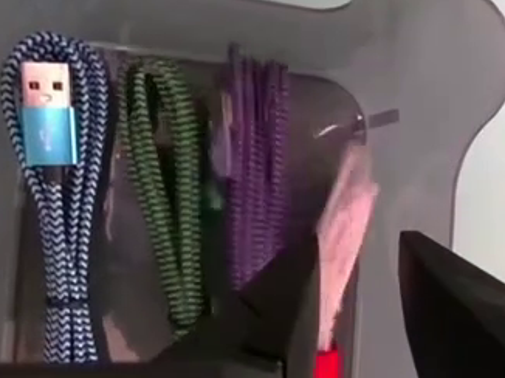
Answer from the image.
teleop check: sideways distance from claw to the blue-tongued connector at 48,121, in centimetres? Left: 9.1 cm
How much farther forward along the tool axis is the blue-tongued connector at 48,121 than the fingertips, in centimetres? About 4.7 cm
